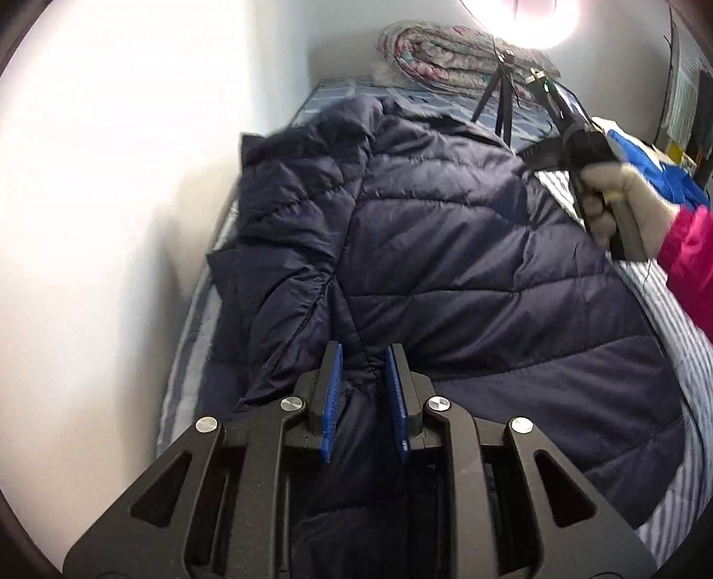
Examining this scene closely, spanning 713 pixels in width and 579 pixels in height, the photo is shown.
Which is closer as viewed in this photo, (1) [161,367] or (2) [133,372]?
(2) [133,372]

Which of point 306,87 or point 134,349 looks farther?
point 306,87

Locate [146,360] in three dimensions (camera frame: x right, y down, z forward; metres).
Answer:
(-0.177, 0.061, 0.178)

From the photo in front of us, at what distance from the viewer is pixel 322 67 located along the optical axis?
3.253ft

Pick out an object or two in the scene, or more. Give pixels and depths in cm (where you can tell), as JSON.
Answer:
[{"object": "navy quilted jacket", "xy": [447, 249]}, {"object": "striped bed", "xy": [686, 357]}, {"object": "rolled floral blanket", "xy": [447, 56], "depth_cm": 67.7}]

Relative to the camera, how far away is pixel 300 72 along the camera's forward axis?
2.049ft

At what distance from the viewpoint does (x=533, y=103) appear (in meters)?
0.777

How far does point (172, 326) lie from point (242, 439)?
0.701 feet

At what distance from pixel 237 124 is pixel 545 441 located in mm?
456

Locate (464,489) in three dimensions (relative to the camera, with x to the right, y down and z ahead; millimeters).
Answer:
(22, 42, 44)

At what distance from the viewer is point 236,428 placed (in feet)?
0.223

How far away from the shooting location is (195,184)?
25.3 cm

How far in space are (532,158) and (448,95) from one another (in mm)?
826

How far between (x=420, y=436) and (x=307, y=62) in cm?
104.7

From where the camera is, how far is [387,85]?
2.761ft

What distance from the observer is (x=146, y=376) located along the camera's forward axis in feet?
0.573

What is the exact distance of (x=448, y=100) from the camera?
2.328 feet

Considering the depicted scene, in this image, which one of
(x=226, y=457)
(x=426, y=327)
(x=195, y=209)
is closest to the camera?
(x=226, y=457)
